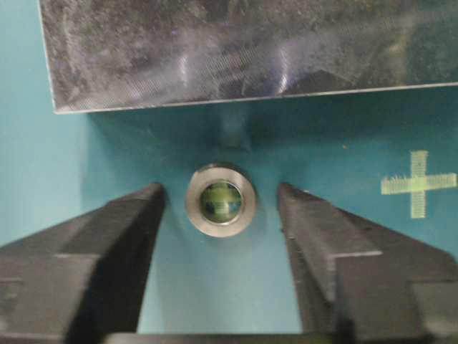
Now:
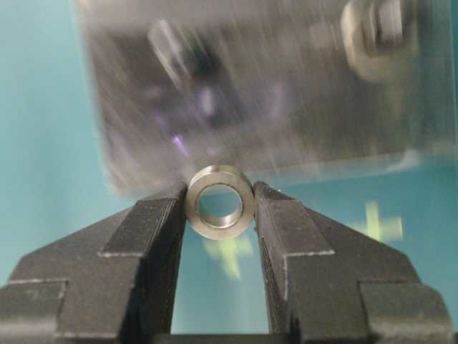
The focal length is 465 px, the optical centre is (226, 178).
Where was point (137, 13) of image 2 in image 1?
out of view
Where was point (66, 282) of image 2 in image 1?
on the gripper
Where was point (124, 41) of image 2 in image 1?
out of view
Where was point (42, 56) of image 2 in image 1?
out of view
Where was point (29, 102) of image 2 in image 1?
out of view
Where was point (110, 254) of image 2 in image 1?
on the gripper
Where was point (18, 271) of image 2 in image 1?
on the gripper
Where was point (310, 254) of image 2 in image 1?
on the gripper
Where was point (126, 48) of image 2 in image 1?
out of view
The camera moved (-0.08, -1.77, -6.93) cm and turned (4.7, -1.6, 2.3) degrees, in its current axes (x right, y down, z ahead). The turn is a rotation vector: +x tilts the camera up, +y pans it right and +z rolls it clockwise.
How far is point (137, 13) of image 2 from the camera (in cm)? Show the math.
In image 1: out of view, so can't triangulate
Depth ~ 19.4 cm
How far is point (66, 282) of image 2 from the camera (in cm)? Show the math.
In image 1: it moves with the camera, so can't triangulate
Depth ~ 8.0 cm
